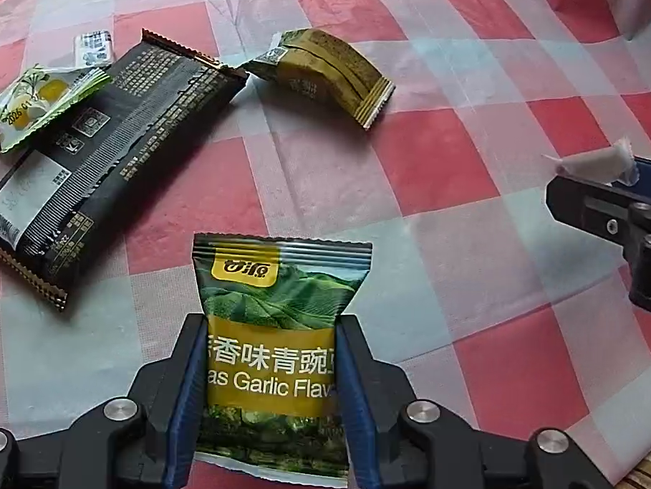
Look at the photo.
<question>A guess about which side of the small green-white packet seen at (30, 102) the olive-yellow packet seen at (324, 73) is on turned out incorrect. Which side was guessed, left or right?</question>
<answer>left</answer>
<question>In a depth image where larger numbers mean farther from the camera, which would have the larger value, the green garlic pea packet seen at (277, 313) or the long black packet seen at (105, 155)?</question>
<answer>the long black packet</answer>
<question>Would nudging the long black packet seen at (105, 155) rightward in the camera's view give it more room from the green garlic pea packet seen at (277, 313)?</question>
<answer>no</answer>
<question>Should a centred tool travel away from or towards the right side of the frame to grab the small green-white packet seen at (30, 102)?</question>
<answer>away from</answer>
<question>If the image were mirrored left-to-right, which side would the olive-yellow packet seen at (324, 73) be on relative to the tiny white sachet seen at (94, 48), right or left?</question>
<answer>left</answer>
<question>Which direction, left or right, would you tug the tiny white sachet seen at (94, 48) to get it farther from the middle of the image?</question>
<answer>left</answer>
